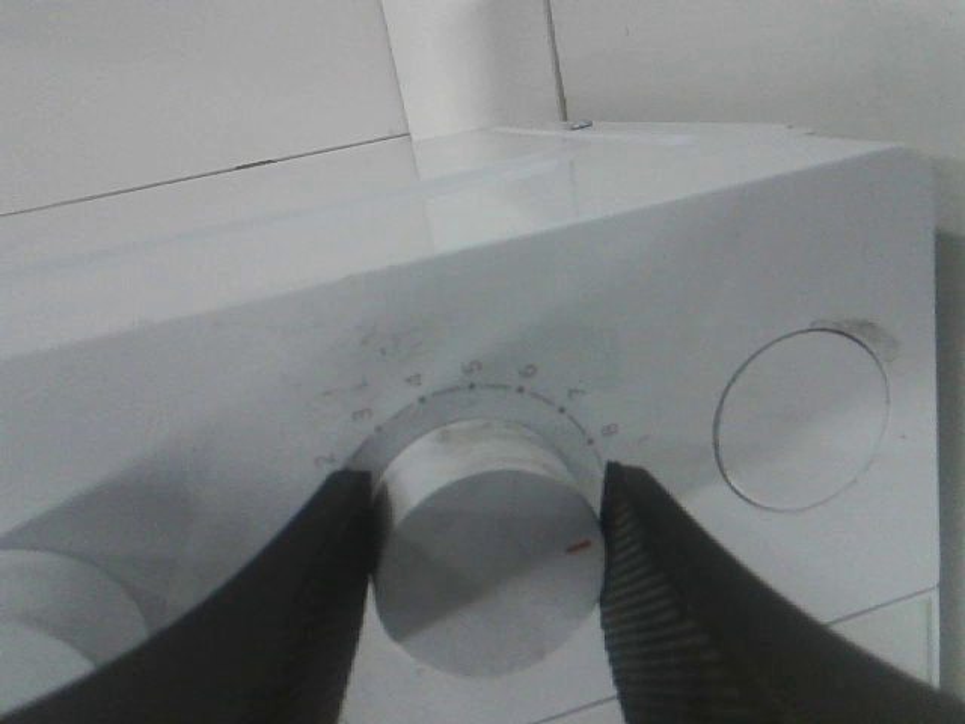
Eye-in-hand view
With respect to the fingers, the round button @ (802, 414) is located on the right.
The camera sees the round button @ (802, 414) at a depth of 14 centimetres.
